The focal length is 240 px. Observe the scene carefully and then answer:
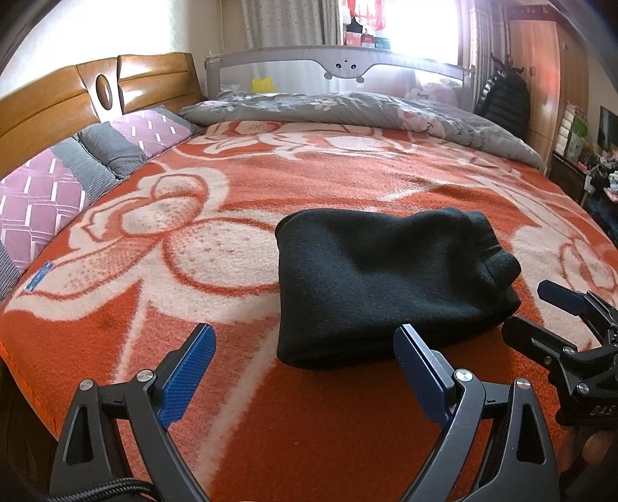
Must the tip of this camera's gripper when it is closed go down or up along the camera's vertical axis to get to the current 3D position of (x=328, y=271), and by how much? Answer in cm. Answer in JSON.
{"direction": "up", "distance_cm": 2.7}

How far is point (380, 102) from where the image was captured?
0.819m

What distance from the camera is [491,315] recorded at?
15.4 cm

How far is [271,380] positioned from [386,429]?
0.099 m

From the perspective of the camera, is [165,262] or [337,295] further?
[165,262]

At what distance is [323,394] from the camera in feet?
0.527

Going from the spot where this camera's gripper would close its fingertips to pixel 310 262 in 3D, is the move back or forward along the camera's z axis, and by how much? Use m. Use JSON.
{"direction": "forward", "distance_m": 0.049}

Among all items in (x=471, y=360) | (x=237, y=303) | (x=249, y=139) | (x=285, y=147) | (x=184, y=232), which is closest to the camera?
(x=471, y=360)

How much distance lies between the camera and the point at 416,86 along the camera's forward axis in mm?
1190

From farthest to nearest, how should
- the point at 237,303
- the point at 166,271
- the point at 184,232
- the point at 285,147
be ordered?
the point at 285,147 → the point at 184,232 → the point at 166,271 → the point at 237,303

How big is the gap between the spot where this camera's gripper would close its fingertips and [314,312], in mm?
17

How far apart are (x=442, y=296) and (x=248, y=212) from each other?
312 millimetres

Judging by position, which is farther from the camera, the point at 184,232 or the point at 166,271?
the point at 184,232

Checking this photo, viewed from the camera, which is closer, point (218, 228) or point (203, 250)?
point (203, 250)

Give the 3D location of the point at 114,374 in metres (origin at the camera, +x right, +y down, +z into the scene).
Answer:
(-0.183, 0.111, 0.157)

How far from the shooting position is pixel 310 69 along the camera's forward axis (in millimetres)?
1242

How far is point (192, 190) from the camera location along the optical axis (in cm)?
46.2

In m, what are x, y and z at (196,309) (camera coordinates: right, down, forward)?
(-0.114, 0.053, 0.234)

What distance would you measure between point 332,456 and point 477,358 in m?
0.157

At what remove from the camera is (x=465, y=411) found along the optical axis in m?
0.048

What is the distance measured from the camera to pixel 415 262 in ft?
0.608

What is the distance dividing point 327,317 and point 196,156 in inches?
29.48

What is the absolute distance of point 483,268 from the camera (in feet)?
0.563

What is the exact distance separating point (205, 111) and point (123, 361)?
1232 mm

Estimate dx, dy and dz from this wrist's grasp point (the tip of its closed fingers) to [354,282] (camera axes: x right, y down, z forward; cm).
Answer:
(3.7, -1.8, 3.7)

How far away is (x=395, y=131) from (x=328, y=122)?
0.938 ft

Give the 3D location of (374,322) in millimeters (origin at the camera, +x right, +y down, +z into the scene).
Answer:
(43, 38, 137)
